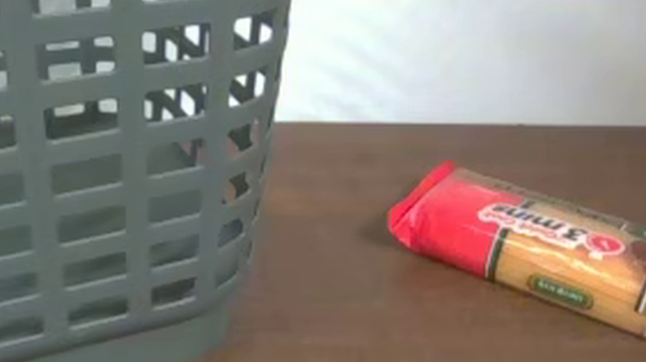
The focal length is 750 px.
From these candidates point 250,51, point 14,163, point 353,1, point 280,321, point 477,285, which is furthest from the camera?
point 353,1

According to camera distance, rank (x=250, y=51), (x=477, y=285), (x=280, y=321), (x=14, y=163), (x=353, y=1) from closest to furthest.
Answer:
(x=14, y=163)
(x=250, y=51)
(x=280, y=321)
(x=477, y=285)
(x=353, y=1)

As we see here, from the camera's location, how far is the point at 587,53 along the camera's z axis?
62.9cm

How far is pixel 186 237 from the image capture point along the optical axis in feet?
1.021

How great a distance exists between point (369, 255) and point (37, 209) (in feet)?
0.775

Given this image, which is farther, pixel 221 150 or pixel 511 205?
pixel 511 205

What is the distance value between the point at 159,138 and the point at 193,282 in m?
0.087

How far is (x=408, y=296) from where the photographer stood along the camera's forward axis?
42.1 cm

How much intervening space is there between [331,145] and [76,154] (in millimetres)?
347

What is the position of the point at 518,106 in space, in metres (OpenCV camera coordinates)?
(0.161, -0.062, 0.647)

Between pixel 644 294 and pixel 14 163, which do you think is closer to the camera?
pixel 14 163

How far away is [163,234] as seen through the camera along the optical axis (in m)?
0.300

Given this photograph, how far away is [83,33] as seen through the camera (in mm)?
234

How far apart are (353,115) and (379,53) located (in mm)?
57

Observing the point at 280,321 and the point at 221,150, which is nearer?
the point at 221,150

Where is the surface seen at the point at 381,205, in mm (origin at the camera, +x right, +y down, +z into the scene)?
(38, 17, 512)

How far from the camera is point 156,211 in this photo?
29.8 cm

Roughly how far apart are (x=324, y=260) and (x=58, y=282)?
19.3 centimetres

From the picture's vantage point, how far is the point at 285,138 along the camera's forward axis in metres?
0.600

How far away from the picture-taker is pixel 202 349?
14.18 inches

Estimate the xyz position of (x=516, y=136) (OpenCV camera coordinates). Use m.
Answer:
(0.155, -0.036, 0.629)

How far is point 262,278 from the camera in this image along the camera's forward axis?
427mm
